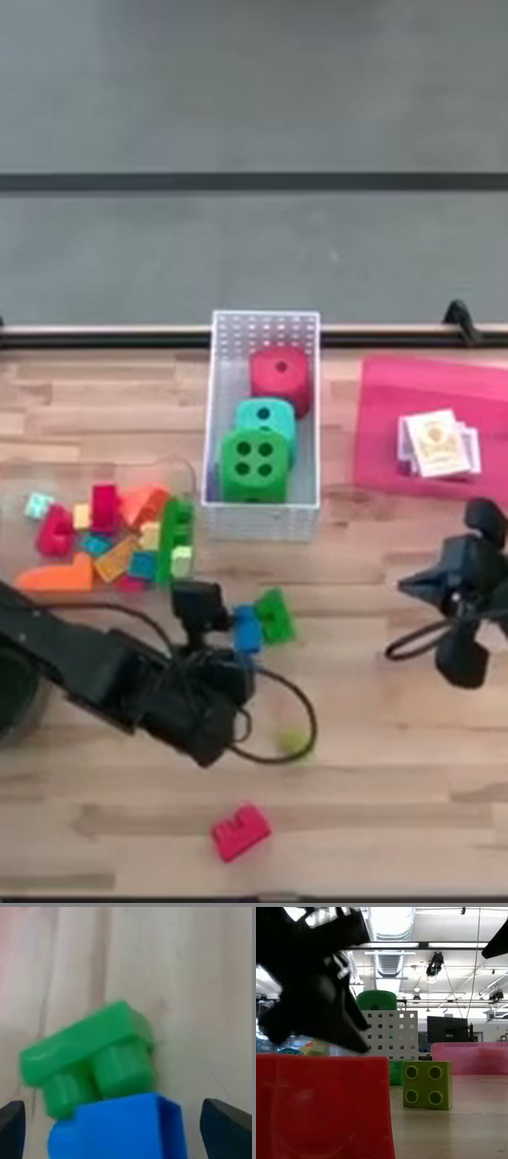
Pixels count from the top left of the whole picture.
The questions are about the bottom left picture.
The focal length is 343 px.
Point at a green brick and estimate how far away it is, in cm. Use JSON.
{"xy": [87, 1057], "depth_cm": 15.8}
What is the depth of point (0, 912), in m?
0.292
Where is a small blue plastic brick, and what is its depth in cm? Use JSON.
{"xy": [120, 1137], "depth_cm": 13.6}
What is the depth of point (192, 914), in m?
0.188
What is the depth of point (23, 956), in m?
0.256
